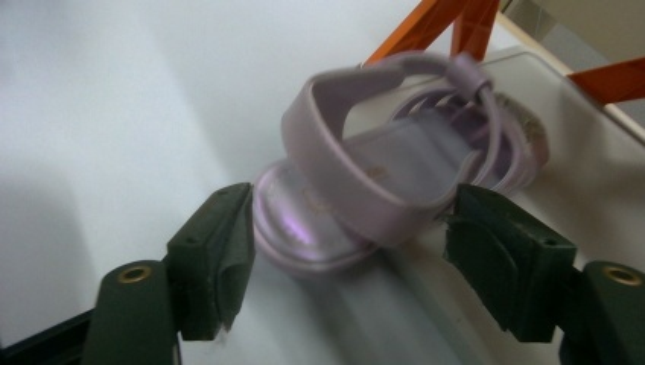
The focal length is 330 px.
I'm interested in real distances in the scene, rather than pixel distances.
1. Checking: how far is point 64,72 from point 292,250?
It's about 16.0 centimetres.
2. What's the range from the camera to point 292,250?
It's 13.1 centimetres away.
3. What's the camera depth reading for point 521,98?
Maybe 25.9 centimetres.
4. What's the camera's distance to point 276,227?
Close to 13.7 centimetres.
